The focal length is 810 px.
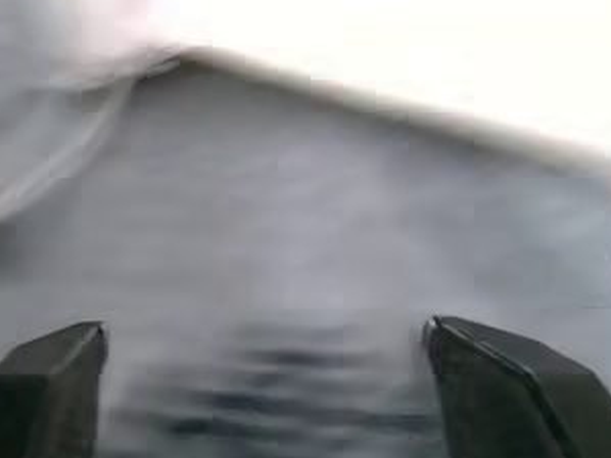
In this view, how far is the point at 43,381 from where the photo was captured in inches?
2.89

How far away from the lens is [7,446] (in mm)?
66

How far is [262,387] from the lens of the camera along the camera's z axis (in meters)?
0.100

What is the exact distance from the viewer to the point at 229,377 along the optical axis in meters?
0.101

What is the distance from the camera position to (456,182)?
12.1 cm

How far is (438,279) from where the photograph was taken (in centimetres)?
11.2

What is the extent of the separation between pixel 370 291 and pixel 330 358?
0.039 ft

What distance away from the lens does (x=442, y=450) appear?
0.097 meters

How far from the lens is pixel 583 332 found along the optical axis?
4.28 inches

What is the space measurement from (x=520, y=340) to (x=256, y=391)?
0.032m

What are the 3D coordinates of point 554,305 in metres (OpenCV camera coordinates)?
(0.033, 0.010, 0.111)

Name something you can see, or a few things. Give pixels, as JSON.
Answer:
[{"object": "small dark logo", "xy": [213, 440]}]

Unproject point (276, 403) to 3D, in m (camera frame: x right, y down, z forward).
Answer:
(-0.004, 0.022, 0.099)
